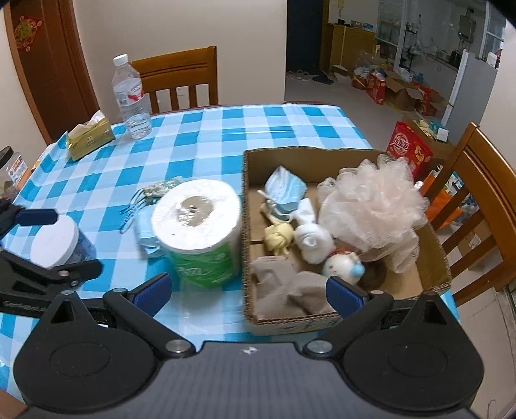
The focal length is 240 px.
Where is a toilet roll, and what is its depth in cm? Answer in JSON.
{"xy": [196, 221], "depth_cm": 24.5}
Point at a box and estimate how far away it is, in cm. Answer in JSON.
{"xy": [314, 165], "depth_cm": 37.6}
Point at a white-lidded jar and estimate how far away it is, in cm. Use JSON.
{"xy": [60, 243], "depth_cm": 26.4}
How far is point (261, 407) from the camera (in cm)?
3.5
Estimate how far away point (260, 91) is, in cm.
199.1
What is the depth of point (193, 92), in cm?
86.6
